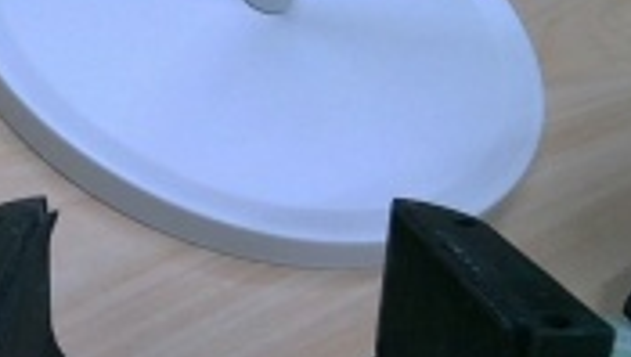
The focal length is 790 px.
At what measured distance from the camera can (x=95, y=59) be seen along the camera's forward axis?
0.231 meters

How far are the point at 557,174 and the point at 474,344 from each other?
217 mm

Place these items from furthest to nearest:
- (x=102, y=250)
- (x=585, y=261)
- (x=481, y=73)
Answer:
(x=481, y=73), (x=585, y=261), (x=102, y=250)

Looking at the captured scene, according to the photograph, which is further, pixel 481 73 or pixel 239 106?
pixel 481 73

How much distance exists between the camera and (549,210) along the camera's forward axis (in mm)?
280

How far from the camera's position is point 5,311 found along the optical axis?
7.8 cm

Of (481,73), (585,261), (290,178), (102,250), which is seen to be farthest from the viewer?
(481,73)

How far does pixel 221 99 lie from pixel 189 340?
3.12 inches

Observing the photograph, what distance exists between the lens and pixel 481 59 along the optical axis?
0.303m

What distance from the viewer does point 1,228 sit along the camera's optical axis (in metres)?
0.094

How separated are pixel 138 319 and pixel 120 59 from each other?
0.276ft

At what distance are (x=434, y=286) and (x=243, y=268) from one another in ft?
0.408

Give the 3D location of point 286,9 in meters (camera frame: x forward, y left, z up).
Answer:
(0.279, 0.011, 0.058)

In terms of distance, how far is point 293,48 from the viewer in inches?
10.59

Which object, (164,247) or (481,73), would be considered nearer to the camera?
(164,247)

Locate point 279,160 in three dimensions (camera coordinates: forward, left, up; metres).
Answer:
(0.233, 0.011, 0.005)

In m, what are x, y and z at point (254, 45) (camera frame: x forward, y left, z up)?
(0.262, 0.021, 0.043)

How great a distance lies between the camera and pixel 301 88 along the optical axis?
257mm

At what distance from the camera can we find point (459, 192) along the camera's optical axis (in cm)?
25.2

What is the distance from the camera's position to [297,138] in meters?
0.242

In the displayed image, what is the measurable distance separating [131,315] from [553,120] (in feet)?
0.615

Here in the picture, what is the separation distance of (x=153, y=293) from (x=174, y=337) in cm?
1.4
